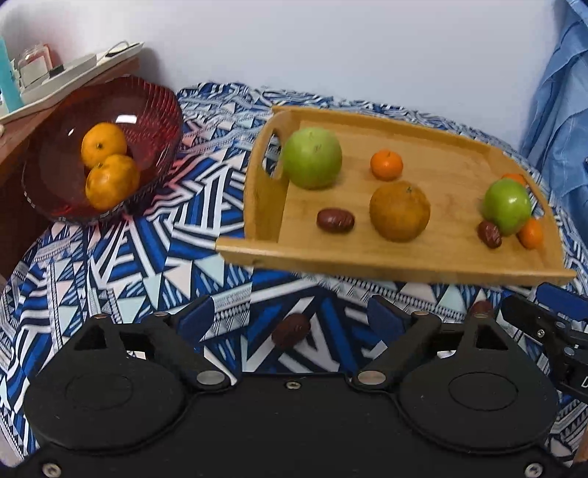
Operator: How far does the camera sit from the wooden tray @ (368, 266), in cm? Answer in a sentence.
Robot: From where the picture was taken, the wooden tray @ (368, 266) is about 19.2 cm away.
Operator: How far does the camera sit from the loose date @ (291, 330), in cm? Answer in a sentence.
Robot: From where the picture was taken, the loose date @ (291, 330) is about 17.0 cm away.
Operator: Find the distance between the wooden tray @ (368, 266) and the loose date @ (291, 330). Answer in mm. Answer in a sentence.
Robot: As the crow flies, the wooden tray @ (368, 266) to the loose date @ (291, 330) is 71 mm.
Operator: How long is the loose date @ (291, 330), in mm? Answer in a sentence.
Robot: The estimated length of the loose date @ (291, 330) is 29 mm.
